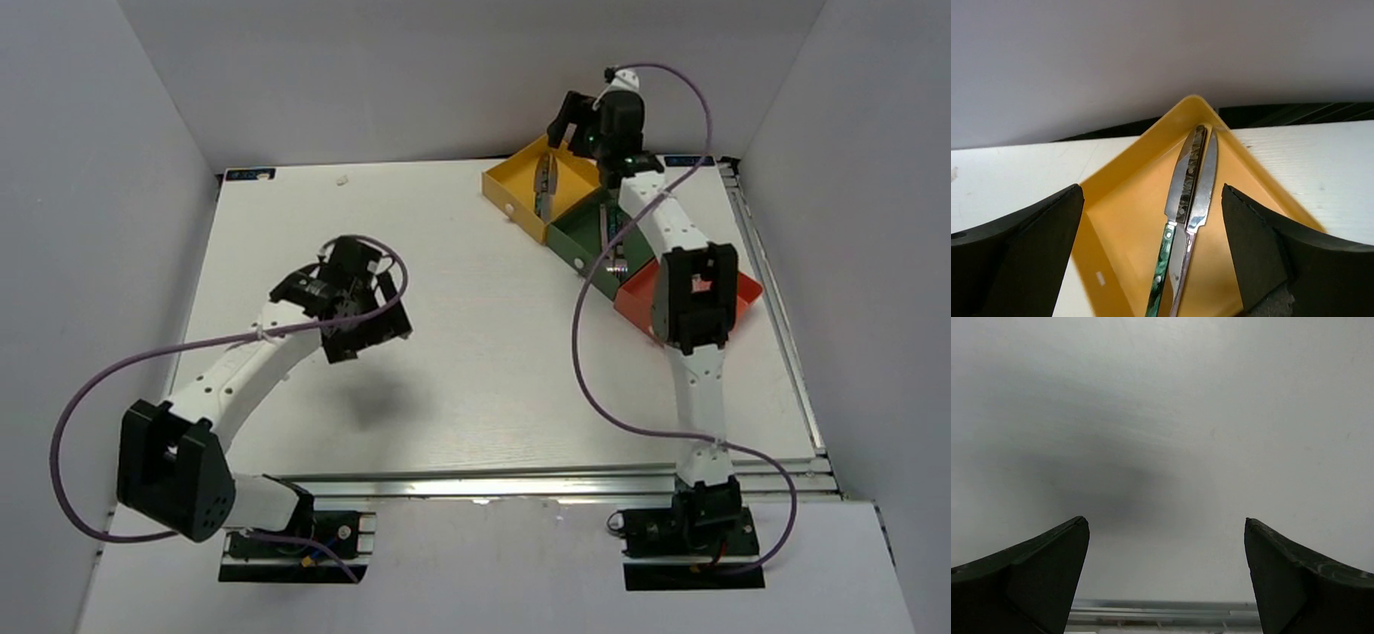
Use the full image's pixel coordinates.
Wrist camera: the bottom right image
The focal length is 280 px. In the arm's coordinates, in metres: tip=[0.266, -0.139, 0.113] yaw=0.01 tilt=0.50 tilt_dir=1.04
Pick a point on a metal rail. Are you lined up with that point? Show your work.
Metal rail: at (1167, 612)
Where the gripper would land: (1136, 458)
Error right in the picture ≈ 0.026 m
Error up in the picture ≈ -0.205 m
Picture right, in the arm's axes = (cos(yaw), sin(yaw)) = (cos(0.01), sin(0.01)) = (1.000, 0.010)
Picture up, in the arm's axes = (-sin(yaw), cos(yaw)) = (-0.010, 1.000)
Move = error right × picture right + error up × picture up = 0.026 × (1.000, 0.010) + (-0.205) × (-0.010, 1.000) = (0.028, -0.205) m
Target = tip + move = (0.266, -0.139) + (0.028, -0.205) = (0.294, -0.344) m
Length of the move = √(0.028² + (-0.205)²) = 0.207 m
Lined up (within 0.02 m)? 0.207 ≥ 0.02, so no
